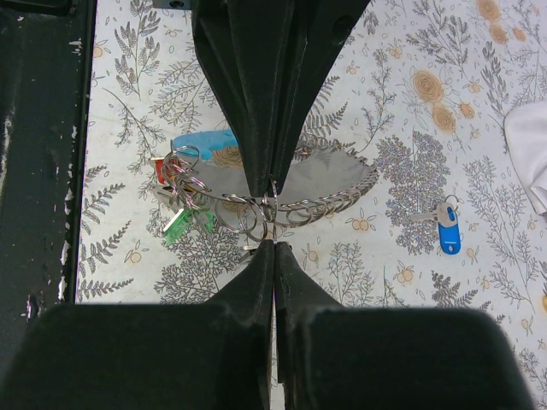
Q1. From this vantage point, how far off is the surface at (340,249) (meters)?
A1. roughly 0.289 meters

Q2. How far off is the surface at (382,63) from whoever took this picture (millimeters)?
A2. roughly 356 millimeters

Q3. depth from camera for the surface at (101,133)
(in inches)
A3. roughly 10.1 inches

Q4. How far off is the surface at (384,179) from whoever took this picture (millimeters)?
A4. roughly 320 millimeters

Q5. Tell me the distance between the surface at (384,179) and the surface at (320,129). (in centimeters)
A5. roughly 7.8 centimeters

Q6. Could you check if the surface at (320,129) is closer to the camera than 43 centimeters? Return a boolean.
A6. true

